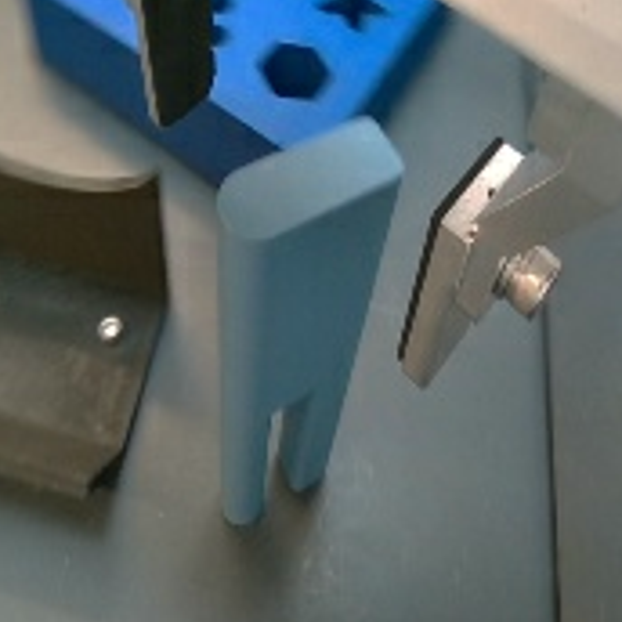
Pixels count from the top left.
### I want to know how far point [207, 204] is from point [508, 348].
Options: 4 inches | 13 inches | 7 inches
7 inches

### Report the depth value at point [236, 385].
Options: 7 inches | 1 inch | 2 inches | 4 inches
7 inches

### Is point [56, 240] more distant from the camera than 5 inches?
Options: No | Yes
Yes

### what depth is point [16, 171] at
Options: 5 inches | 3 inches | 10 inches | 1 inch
10 inches

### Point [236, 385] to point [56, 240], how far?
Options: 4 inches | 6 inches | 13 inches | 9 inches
6 inches

